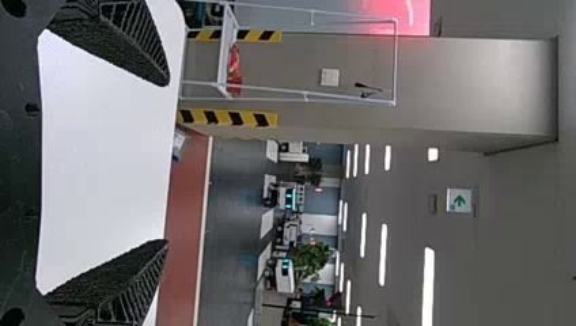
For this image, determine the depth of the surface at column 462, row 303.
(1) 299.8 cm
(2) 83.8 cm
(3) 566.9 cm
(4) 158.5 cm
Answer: 1
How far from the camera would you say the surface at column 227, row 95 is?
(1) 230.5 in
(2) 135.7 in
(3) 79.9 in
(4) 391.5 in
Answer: 3
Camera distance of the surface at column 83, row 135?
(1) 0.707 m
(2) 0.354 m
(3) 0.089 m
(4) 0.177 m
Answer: 2
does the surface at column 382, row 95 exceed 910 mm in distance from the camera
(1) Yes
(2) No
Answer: 1
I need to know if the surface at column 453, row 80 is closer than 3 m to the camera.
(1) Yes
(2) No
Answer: 1
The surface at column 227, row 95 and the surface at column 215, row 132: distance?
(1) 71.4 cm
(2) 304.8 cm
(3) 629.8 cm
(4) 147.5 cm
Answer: 1
